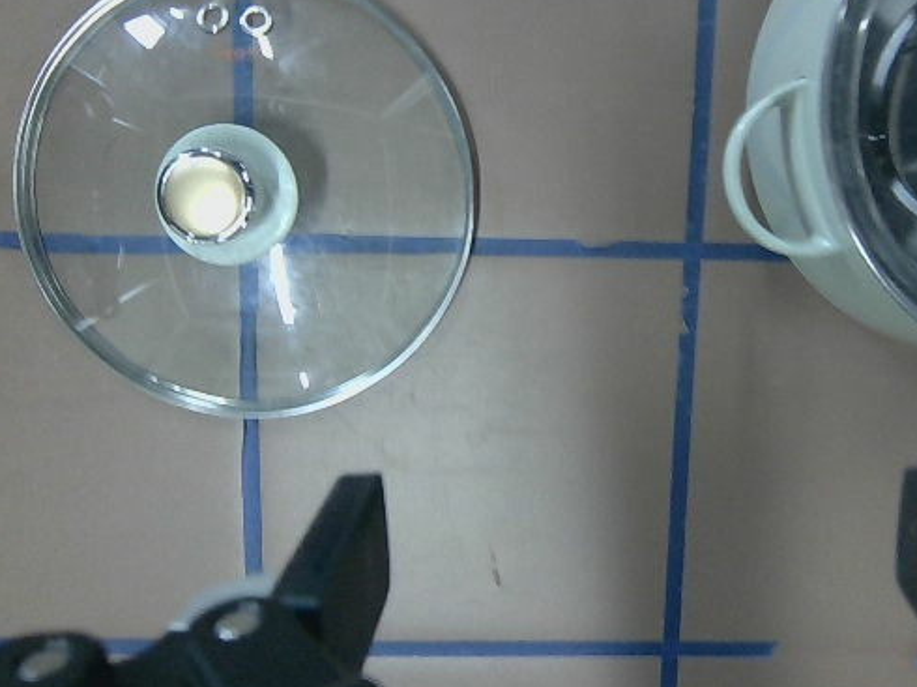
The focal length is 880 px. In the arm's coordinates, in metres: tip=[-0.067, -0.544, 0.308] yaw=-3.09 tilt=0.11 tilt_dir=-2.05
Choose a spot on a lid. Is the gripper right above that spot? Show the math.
Lid: at (246, 175)
Spot straight below the gripper: (581, 290)
Offset right in the picture ≈ -0.156 m
Offset up in the picture ≈ 0.063 m
Picture right, in the arm's axes = (cos(yaw), sin(yaw)) = (cos(-3.09), sin(-3.09)) = (-0.999, -0.052)
Picture up, in the arm's axes = (-sin(yaw), cos(yaw)) = (0.052, -0.999)
Move = offset right × picture right + offset up × picture up = -0.156 × (-0.999, -0.052) + 0.063 × (0.052, -0.999) = (0.159, -0.055) m
Goal = tip + move = (-0.067, -0.544) + (0.159, -0.055) = (0.092, -0.599) m
Length of the move = √(0.159² + (-0.055)²) = 0.168 m
Lined up (within 0.02 m)? 0.168 ≥ 0.02, so no
